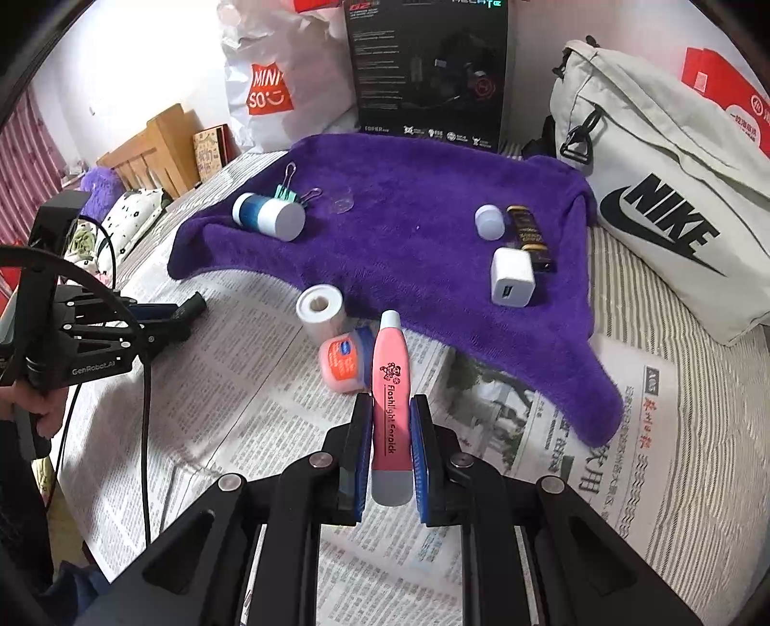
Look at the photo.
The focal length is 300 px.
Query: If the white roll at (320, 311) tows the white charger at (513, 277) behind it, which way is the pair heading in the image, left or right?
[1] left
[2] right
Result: 1
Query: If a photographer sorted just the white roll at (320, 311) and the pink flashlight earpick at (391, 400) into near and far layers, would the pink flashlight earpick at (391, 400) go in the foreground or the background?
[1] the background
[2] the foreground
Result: 2
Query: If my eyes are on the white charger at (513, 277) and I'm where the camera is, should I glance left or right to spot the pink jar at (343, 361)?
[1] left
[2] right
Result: 1
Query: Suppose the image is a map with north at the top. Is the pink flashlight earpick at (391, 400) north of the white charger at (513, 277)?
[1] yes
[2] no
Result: 2
